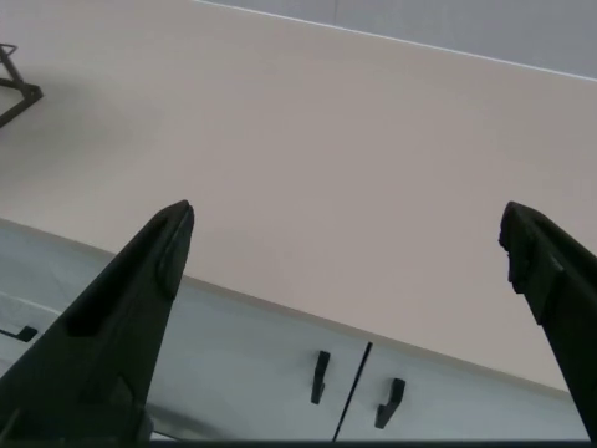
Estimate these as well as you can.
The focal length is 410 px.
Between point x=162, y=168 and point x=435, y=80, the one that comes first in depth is point x=162, y=168.
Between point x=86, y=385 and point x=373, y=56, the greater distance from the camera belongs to point x=373, y=56.
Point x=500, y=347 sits 32.7 cm from the camera.
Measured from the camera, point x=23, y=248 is 47.9 cm away.
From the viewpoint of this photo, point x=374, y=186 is 45.1 cm away.
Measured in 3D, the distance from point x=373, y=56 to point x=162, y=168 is 41.3 cm.
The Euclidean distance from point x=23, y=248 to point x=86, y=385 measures 49.6 cm.
